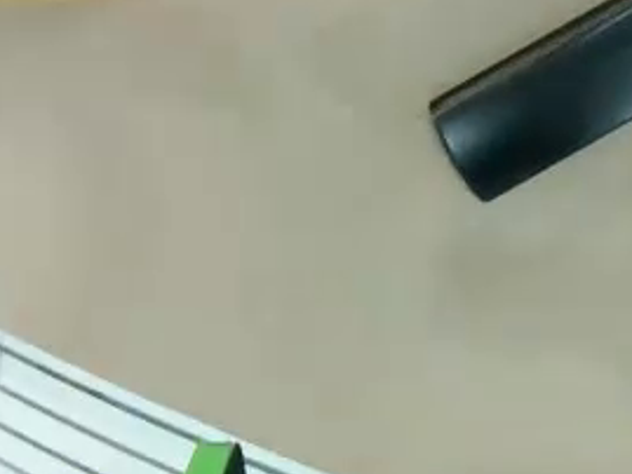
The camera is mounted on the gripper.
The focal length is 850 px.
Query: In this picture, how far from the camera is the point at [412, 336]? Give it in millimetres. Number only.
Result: 301
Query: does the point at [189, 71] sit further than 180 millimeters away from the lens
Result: Yes
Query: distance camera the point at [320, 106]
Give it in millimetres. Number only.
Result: 286
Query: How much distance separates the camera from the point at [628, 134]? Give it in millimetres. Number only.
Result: 260
